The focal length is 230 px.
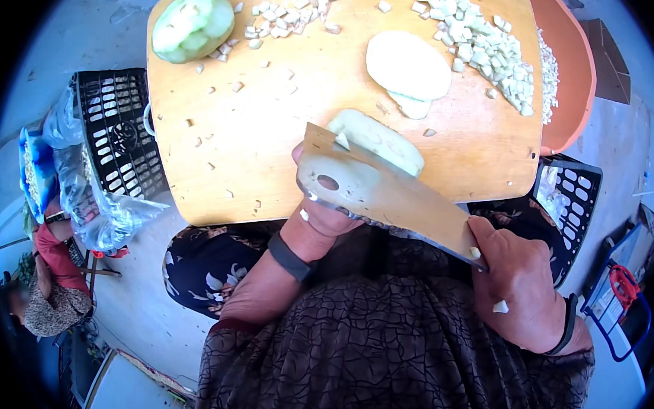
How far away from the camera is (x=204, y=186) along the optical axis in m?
0.30

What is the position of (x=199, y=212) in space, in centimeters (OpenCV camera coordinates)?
(-20.0, 1.0, 32.0)

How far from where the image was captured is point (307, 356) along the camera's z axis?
17.5cm

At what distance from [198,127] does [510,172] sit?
1.507ft

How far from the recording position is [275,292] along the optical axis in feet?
0.83

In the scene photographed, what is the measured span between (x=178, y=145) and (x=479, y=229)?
0.38m

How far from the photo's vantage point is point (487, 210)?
1.016 ft

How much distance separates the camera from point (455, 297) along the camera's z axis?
0.702ft

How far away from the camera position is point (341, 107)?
252 mm

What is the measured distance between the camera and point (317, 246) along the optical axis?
0.25 meters

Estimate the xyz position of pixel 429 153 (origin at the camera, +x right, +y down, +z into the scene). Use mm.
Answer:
(132, -68, 271)

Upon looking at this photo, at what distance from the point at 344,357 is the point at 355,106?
0.859 ft

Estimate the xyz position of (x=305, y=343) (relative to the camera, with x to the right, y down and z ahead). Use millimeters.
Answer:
(-23, 132, 190)

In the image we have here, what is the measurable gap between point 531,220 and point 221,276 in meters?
0.44

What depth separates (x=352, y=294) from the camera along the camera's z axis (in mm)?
233

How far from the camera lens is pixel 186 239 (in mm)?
273
